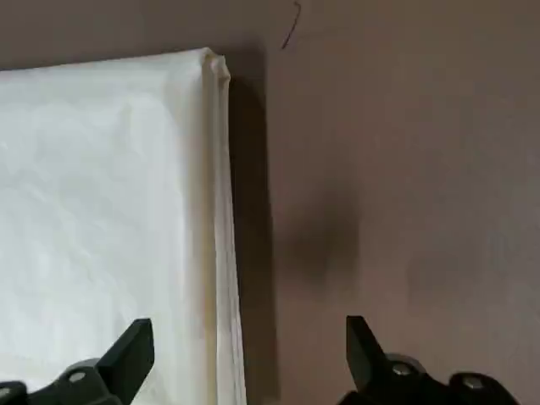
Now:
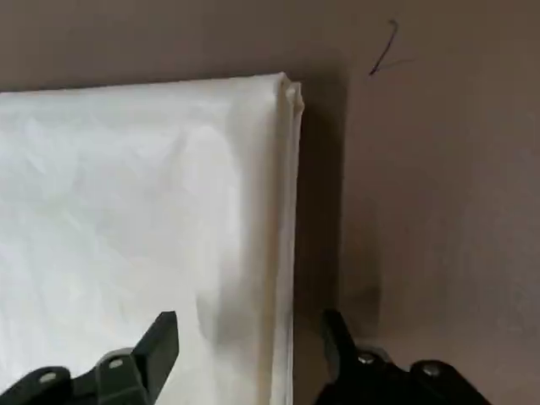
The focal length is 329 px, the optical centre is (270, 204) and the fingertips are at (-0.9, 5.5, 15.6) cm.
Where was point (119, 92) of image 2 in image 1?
[70, 69]
